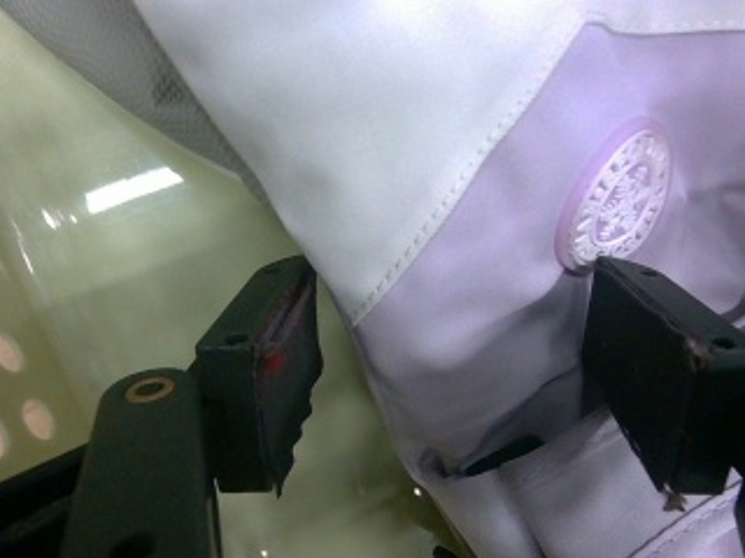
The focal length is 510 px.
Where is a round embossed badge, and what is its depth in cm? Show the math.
Position in the image: (615, 203)
Edge pixels: (573, 271), (660, 133)
Span in pixels = √((660 - 573)² + (271 - 133)²) = 163 px
Real span ≈ 2.7 cm
Distance from the camera = focal length · real span / span in pixels = 510 · 2.7 / 163 = 8.4 cm
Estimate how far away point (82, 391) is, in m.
0.115
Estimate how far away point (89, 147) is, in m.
0.123
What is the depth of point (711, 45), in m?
0.079
